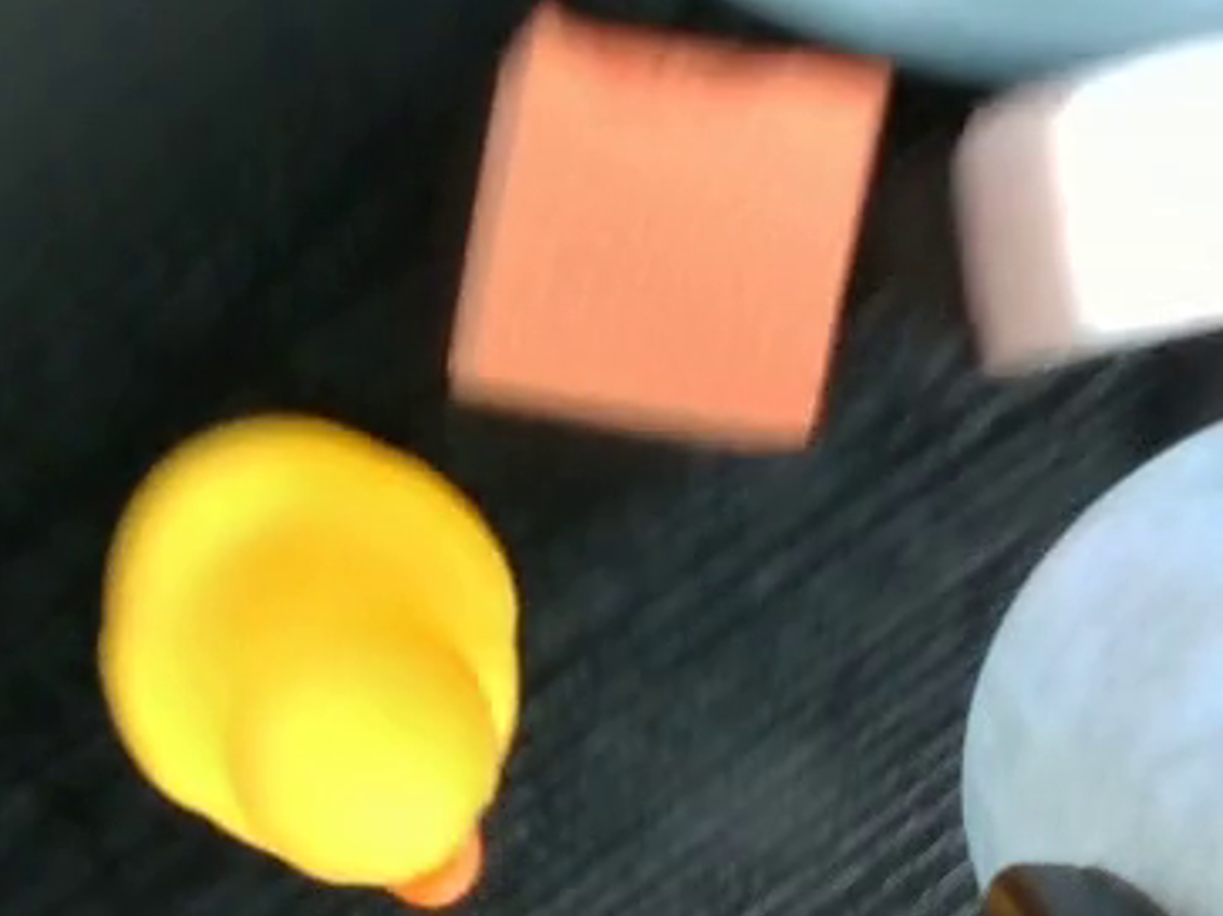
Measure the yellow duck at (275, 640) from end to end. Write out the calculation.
Actual size ≈ 5.2 cm
Edges: (106, 600), (515, 698)
Size in the image = sqrt((515 - 106)^2 + (698 - 600)^2) = 421 px
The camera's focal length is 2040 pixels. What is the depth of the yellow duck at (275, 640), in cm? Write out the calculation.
Depth = focal length * actual size / size in the image = 2040 * 5.2 / 421 = 25.2 cm
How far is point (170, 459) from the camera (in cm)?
25.8
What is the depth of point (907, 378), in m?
0.277
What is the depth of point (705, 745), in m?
0.273
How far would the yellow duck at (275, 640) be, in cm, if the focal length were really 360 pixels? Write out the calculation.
Depth = focal length * actual size / size in the image = 360 * 5.2 / 421 = 4.4 cm
